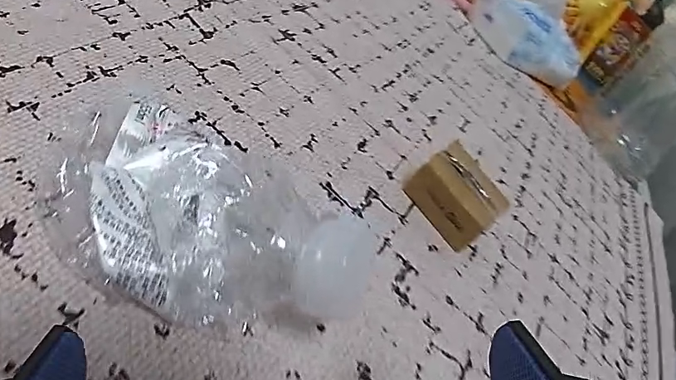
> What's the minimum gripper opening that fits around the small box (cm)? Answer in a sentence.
The small box is approximately 4.4cm in width.
